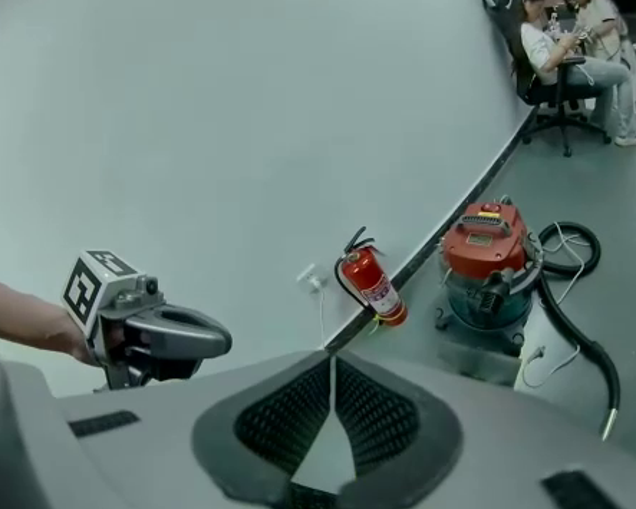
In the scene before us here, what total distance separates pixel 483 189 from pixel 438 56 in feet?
2.641

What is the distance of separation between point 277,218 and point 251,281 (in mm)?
230

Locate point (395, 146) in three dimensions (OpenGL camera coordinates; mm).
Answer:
(303, 425, -761)

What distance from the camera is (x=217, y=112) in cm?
50.7

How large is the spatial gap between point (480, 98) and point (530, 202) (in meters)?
0.659

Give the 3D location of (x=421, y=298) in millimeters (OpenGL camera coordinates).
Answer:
(477, -211, -929)

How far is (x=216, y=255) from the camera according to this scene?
0.644 meters

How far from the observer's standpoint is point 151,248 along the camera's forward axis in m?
0.556

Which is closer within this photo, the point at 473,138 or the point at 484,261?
the point at 484,261

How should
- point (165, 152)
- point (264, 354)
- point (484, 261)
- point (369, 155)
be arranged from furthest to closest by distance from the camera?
point (264, 354), point (369, 155), point (165, 152), point (484, 261)

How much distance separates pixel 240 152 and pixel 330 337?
81.8cm

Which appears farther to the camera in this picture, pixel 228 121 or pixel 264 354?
pixel 264 354

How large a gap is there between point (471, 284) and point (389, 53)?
879mm

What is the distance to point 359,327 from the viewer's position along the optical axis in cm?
98.8

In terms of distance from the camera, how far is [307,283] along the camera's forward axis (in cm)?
80.5

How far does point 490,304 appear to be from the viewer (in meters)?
0.399

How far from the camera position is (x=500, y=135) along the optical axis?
40.55 inches

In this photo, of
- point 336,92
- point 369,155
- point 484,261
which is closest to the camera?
point 484,261

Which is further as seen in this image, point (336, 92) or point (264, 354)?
point (264, 354)

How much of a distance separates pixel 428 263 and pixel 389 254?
274 mm

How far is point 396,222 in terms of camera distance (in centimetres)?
88.7

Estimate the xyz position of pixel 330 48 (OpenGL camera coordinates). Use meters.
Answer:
(0.033, 0.685, -0.543)

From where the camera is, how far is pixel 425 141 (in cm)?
81.0
